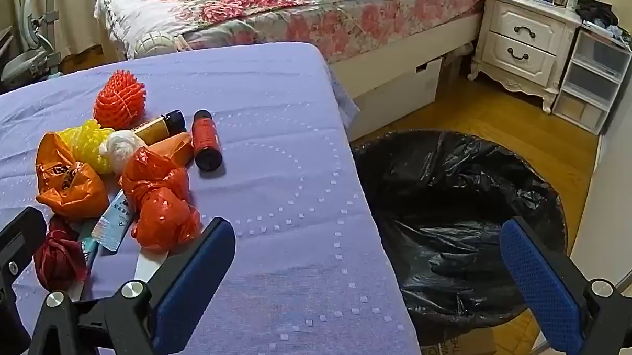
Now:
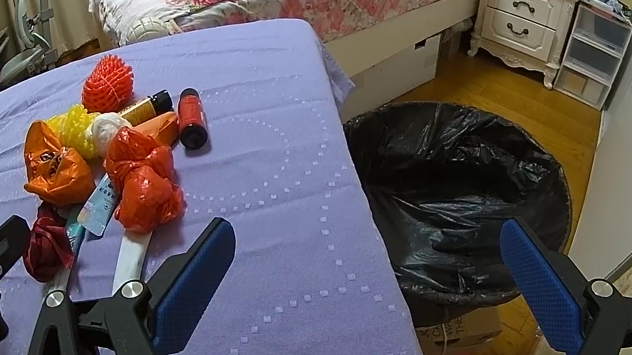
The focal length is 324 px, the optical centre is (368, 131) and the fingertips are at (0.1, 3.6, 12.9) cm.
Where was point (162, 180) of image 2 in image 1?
[180, 202]
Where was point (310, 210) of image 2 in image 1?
[324, 236]
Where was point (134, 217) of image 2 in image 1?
[154, 237]
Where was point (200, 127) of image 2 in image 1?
[215, 151]
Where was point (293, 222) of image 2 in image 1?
[308, 247]
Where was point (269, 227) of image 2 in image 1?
[285, 250]
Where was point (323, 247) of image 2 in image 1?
[337, 271]
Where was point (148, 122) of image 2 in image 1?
[162, 142]
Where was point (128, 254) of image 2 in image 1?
[145, 272]
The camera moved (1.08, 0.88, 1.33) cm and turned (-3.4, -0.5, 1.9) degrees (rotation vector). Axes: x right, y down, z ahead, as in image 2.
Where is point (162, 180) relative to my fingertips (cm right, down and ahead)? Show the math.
In image 1: (180, 202)
Lens distortion: too large to triangulate
Depth by eye ~ 17.4 cm
Right of the camera ~ -13.2 cm
Down from the camera ~ 3.2 cm
From the fingertips = (right, down, depth) - fingertips = (-13.2, 3.2, 17.4) - (0.1, 3.6, 12.9) = (-13.3, -0.4, 4.5) cm
Would closing now pinch that exact spot? no
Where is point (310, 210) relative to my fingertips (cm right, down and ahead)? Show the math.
In image 1: (324, 236)
Lens distortion: small
Without the rotation = (324, 236) rotated by (3.4, 0.5, -1.9) degrees = (331, 216)
Shift in x = 331 - 310 = 21 px
Pixels from centre = 331 - 368 = -37 px
Depth = (focal length * move right - pixels from centre * move ahead) / shift = (324 * 1.08 - (-37) * 1.33) / 21 = (349.92 - (-49.21)) / 21 = 399.13 / 21 = 19.0 cm
Right of the camera ~ -3.5 cm
Down from the camera ~ 4.8 cm
From the fingertips = (right, down, depth) - fingertips = (-3.5, 4.8, 19.0) - (0.1, 3.6, 12.9) = (-3.6, 1.2, 6.1) cm
Would closing now pinch that exact spot? no
